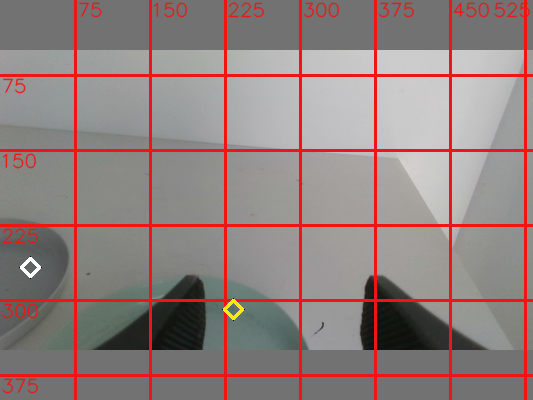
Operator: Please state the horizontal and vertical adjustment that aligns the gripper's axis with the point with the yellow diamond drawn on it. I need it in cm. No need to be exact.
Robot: Left 4 cm, then down 13 cm.
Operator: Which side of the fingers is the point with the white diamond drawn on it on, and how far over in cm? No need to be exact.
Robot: Left 23 cm.
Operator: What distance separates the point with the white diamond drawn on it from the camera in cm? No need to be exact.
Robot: 35 cm.
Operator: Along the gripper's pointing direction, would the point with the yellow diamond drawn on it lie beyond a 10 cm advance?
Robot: Yes.
